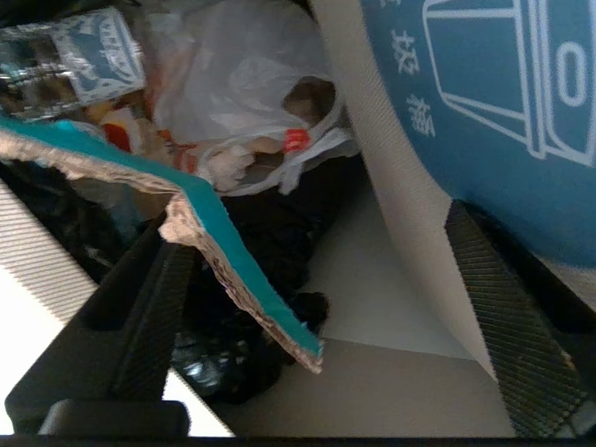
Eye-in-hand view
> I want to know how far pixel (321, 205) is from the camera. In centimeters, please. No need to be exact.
49
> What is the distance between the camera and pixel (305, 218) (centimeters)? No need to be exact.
47
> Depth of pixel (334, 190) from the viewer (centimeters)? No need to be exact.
50
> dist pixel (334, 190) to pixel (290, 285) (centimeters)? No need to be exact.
15
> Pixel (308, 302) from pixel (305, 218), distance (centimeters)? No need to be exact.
13
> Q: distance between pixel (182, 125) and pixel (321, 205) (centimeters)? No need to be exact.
19
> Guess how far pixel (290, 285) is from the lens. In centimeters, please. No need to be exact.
40
